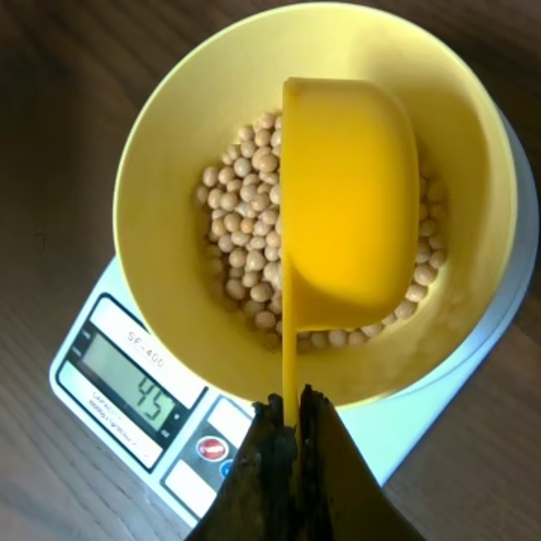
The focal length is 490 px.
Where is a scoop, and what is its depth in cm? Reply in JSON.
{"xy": [350, 167], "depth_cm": 9.8}
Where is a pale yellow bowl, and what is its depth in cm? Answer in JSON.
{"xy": [310, 39], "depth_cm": 15.0}
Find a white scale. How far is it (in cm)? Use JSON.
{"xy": [163, 420], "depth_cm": 21.9}
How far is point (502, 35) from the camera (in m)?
0.209
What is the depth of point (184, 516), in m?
0.218
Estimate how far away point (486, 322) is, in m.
0.167
